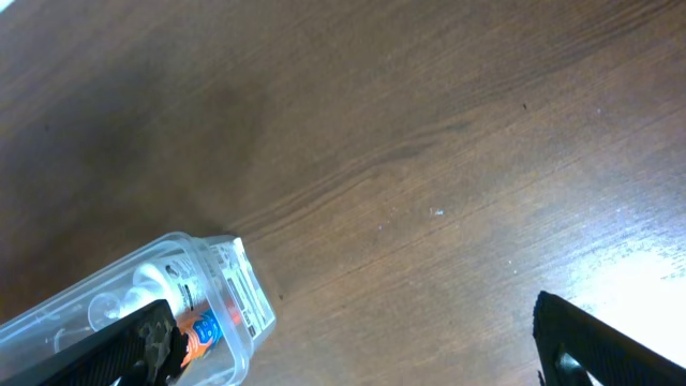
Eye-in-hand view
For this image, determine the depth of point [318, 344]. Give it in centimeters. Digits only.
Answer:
35.6
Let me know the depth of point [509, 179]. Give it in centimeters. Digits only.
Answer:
32.0
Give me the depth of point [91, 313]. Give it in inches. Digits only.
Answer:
9.4
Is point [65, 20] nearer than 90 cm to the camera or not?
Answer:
Yes
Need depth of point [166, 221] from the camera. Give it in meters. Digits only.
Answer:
0.391
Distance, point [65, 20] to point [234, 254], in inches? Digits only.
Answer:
14.2
